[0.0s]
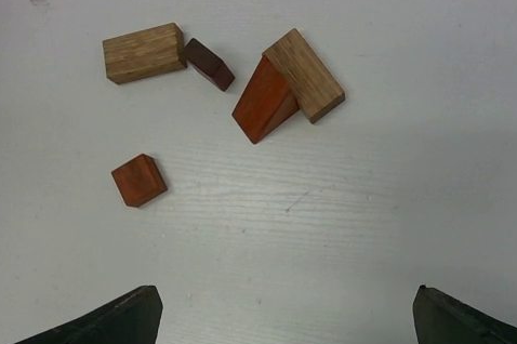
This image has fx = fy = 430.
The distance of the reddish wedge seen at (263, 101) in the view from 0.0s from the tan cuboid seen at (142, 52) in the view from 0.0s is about 103 mm.
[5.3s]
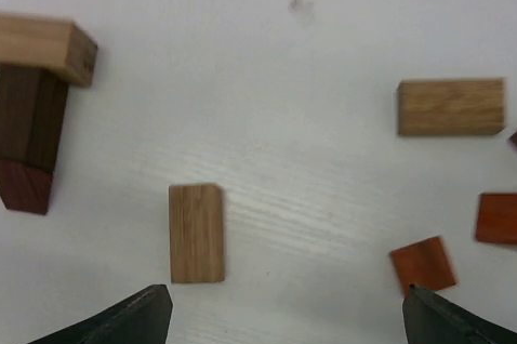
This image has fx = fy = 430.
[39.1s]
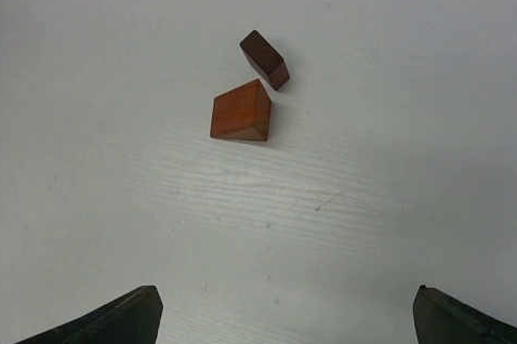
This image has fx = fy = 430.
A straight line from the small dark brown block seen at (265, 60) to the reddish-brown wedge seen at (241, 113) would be 37 mm long.
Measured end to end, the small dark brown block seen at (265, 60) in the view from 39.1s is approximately 40 mm.
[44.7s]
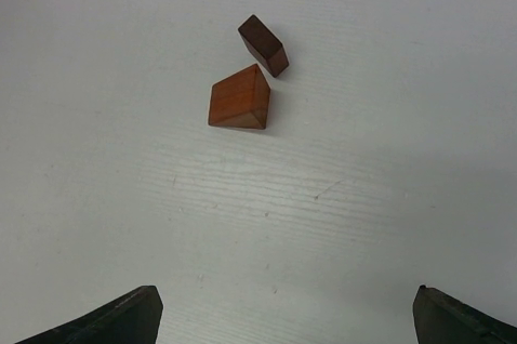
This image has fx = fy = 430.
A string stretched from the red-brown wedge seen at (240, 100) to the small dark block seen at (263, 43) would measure 38 mm.
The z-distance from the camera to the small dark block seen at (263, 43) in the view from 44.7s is 263 mm.
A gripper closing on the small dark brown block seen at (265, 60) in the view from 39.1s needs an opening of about 17 mm.
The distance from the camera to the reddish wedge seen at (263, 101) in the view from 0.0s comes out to 282 mm.
